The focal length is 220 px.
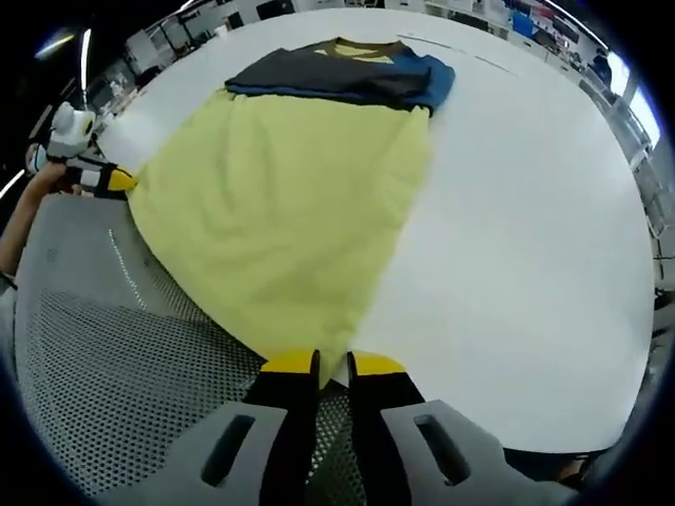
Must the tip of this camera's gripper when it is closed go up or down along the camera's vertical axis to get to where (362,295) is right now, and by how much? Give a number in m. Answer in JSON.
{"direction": "up", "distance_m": 0.031}

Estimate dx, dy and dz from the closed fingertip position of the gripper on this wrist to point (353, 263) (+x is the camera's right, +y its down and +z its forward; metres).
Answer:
(0.001, -0.050, 0.009)

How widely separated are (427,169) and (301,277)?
126 mm

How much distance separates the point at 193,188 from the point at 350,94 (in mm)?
193

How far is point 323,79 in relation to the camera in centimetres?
21.8

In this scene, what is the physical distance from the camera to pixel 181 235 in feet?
0.56

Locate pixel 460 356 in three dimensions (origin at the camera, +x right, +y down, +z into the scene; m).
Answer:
(0.076, 0.061, 0.108)

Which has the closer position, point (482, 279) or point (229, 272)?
point (482, 279)

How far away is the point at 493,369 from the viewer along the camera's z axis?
0.326ft

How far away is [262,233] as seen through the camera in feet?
0.51

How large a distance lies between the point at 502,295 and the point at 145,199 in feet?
1.23

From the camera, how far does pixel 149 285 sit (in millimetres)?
164

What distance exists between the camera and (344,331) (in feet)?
0.41

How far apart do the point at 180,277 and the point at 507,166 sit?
0.30 meters

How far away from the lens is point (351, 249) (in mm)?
139

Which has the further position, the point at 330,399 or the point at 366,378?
the point at 330,399

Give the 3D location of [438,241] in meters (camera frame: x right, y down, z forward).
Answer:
(0.069, -0.008, 0.135)

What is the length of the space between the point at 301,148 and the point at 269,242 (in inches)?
3.54

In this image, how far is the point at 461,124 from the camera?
0.17 m

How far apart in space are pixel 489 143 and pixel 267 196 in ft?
0.70

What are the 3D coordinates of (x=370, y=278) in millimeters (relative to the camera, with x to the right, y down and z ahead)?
(22, 15, 132)

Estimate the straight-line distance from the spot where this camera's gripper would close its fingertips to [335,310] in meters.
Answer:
0.02

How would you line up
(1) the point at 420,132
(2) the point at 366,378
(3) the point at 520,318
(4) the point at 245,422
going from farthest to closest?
(1) the point at 420,132 → (3) the point at 520,318 → (2) the point at 366,378 → (4) the point at 245,422

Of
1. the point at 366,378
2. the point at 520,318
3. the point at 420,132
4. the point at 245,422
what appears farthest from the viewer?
the point at 420,132

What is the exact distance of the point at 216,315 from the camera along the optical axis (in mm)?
139

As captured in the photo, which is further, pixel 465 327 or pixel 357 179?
pixel 357 179

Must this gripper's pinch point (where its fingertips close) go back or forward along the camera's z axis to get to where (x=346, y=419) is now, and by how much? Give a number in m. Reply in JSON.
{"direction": "back", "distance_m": 0.021}
